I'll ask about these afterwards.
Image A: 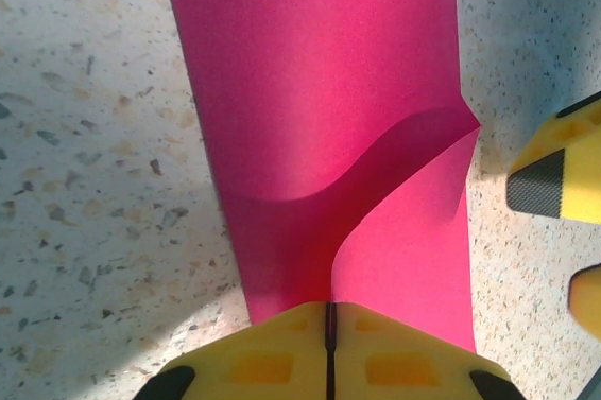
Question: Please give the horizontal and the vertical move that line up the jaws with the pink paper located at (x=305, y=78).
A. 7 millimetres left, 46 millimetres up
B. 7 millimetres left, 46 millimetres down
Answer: A

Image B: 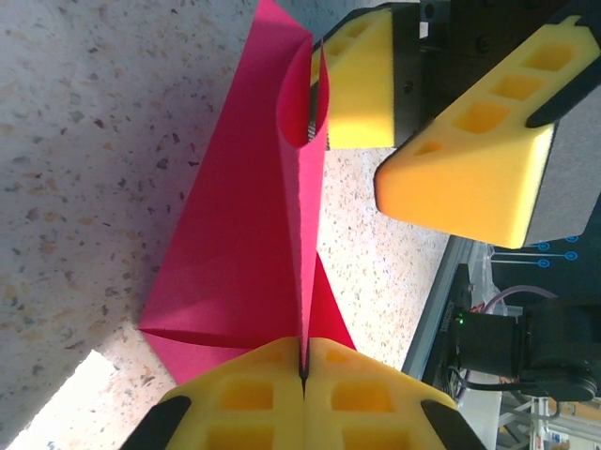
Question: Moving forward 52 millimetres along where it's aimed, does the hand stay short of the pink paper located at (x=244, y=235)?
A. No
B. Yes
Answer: A

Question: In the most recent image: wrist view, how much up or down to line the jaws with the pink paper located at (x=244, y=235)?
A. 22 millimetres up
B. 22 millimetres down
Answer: A

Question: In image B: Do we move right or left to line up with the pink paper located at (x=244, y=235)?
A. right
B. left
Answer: B

